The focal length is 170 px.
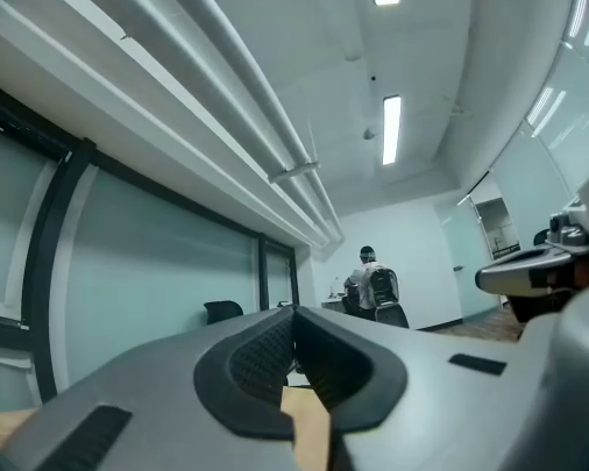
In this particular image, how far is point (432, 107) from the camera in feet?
5.930

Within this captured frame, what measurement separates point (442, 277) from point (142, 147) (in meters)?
3.887

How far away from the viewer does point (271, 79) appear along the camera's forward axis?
1443mm

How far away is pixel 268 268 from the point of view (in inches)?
76.84

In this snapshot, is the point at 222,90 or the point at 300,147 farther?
the point at 300,147

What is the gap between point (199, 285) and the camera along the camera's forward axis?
43.56 inches

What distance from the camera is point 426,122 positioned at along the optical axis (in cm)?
207.6

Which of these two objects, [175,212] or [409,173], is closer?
[175,212]

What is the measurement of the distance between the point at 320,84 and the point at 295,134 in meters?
1.293

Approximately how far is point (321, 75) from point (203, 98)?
156.6 centimetres

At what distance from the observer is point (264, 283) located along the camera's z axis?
1680 mm

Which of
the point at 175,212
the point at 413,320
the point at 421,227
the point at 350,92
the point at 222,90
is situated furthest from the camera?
the point at 421,227

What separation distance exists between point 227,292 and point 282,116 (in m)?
1.299

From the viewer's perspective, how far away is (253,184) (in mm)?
1337

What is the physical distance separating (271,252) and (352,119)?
6.846ft

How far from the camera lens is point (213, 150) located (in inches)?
37.62

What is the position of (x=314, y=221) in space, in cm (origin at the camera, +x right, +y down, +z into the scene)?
(26.1, -17.9, 222.1)

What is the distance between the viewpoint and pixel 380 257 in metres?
2.937

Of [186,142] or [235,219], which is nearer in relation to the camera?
[186,142]

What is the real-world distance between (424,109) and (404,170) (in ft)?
4.596

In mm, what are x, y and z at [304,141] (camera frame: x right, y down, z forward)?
(144, -1365, 2330)

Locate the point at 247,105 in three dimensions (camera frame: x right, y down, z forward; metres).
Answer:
(-0.430, -1.183, 1.329)

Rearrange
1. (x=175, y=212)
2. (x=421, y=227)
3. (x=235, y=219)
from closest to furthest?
(x=175, y=212)
(x=235, y=219)
(x=421, y=227)
